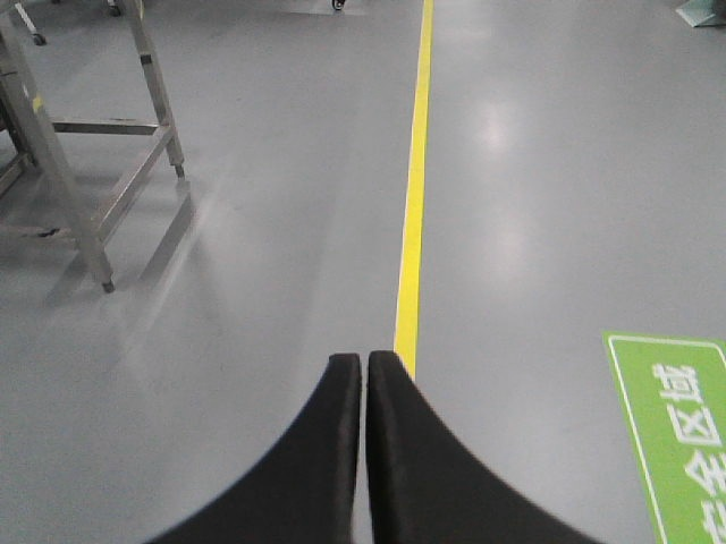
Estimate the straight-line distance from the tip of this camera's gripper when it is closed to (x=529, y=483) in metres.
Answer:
1.142

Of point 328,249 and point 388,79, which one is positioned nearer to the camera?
point 328,249

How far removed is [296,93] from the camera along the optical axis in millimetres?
2408

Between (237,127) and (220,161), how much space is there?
0.240m

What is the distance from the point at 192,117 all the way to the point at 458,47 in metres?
1.347

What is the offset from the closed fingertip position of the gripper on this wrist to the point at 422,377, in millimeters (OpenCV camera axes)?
(141, 263, 1192)

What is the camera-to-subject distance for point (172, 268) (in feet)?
5.253

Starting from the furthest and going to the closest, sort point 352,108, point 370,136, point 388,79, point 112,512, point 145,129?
point 388,79
point 352,108
point 370,136
point 145,129
point 112,512

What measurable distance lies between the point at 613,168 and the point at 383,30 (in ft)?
4.983

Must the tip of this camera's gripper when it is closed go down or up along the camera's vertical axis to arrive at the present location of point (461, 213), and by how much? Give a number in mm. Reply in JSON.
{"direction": "up", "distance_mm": 156}

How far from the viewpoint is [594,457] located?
116.6 cm

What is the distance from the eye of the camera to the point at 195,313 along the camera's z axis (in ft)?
4.829

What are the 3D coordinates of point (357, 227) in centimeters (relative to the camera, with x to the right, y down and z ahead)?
(-1.4, -8.0, 173.1)

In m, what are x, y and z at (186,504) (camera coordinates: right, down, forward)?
(-0.341, 0.490, 1.098)

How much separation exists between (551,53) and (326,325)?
196.4 centimetres

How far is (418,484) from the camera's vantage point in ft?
0.230

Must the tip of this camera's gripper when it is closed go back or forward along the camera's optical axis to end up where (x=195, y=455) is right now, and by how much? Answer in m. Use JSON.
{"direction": "forward", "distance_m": 1.054}

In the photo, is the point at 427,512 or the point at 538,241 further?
the point at 538,241

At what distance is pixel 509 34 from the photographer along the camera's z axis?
287.5cm

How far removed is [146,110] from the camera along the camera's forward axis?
2.298 meters

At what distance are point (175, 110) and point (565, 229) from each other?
1582 millimetres

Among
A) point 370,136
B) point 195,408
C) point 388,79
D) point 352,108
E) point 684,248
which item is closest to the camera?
point 195,408

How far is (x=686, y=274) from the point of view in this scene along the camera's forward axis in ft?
5.141

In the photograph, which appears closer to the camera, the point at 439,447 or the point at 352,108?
the point at 439,447

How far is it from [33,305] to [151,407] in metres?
0.508

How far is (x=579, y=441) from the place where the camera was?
1194mm

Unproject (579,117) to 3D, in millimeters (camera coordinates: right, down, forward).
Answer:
(856, -538, 2230)
